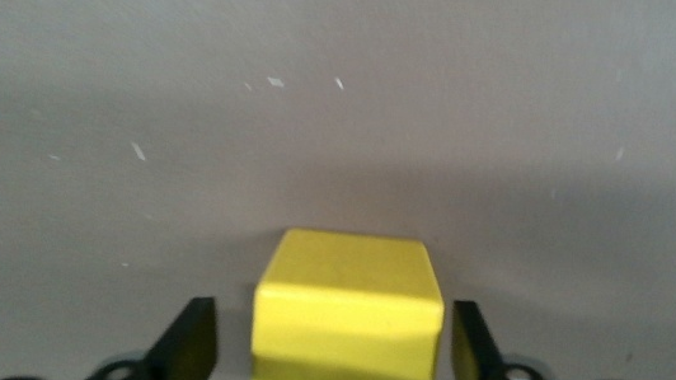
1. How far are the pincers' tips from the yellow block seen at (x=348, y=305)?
Approx. 0.037 m
